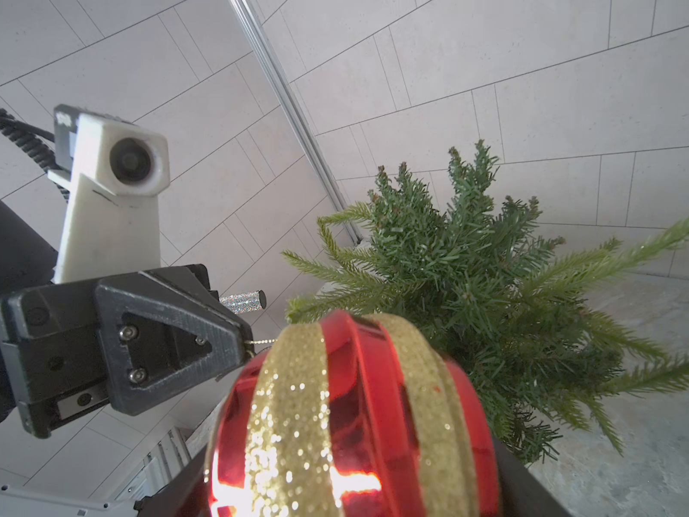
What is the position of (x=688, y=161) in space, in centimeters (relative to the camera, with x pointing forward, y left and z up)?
(37.6, -44.7, 11.7)

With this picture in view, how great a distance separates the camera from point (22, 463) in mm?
569

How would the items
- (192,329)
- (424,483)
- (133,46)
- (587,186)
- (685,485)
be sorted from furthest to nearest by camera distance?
(133,46) > (587,186) > (685,485) > (192,329) > (424,483)

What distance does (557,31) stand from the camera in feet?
1.26

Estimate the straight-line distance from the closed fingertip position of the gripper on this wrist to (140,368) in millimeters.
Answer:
132

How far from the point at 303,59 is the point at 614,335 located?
73.4 cm

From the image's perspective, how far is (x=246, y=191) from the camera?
77.7 cm

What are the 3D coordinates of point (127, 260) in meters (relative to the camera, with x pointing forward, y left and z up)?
(0.182, 0.135, -0.002)

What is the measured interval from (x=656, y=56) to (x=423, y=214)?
14.53 inches

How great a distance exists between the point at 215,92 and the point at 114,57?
0.608ft

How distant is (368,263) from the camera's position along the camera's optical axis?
243 mm

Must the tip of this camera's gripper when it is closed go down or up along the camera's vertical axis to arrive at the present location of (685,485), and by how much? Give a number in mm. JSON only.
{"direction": "down", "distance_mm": 171}

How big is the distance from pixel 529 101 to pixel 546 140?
2.54 inches

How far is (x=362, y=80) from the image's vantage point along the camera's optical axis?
616 millimetres

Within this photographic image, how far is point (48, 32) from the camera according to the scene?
1.783 ft

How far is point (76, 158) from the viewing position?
0.509 feet

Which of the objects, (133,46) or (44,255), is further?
(133,46)

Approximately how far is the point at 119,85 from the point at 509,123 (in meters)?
0.74

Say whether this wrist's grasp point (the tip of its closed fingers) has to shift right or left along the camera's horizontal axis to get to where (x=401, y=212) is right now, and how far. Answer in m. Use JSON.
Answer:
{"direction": "right", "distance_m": 0.033}

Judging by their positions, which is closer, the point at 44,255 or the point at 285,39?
the point at 44,255

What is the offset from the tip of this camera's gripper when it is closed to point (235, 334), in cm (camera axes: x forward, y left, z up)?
(4.9, 5.5, 2.0)

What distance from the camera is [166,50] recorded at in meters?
0.64

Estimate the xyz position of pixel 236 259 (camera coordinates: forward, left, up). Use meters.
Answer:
(0.786, 0.291, -0.006)

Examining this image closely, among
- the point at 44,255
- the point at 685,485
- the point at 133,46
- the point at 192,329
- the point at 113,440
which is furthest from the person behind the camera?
the point at 113,440

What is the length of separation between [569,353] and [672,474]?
0.26 metres

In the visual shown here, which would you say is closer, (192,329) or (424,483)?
(424,483)

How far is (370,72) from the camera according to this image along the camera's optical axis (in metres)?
0.59
